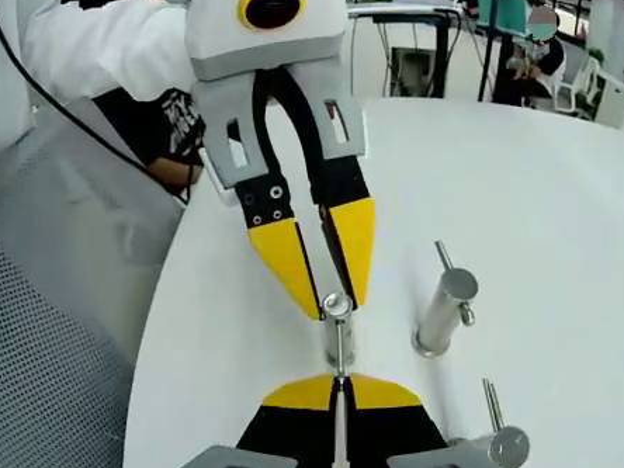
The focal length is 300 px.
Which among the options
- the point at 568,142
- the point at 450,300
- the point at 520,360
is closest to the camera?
the point at 450,300

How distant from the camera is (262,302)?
206mm

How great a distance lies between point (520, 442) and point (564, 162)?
1.407ft

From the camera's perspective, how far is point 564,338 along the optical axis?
0.496ft

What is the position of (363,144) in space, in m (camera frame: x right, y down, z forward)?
(0.024, -0.043, 0.137)

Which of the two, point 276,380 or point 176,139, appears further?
point 176,139

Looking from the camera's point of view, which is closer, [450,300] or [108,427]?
[450,300]

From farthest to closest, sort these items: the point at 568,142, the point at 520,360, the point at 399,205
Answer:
1. the point at 568,142
2. the point at 399,205
3. the point at 520,360

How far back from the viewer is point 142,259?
0.808 feet

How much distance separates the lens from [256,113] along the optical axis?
139 millimetres

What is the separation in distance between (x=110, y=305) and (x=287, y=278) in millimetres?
188

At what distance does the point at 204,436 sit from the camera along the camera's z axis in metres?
0.138

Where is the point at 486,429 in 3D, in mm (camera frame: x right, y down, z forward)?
(99, 112, 123)

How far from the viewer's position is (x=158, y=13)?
16.4 centimetres

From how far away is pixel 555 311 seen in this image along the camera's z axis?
168mm

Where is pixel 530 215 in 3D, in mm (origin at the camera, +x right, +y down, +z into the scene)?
(219, -21, 244)

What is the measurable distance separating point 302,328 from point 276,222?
0.092 metres

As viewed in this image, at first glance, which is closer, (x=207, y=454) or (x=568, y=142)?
(x=207, y=454)

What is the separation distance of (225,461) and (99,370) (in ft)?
0.681

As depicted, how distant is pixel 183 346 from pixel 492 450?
19.0 centimetres

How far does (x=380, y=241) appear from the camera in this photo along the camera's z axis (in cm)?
23.8

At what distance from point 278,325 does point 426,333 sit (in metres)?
0.094

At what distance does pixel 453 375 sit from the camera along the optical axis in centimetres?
15.2
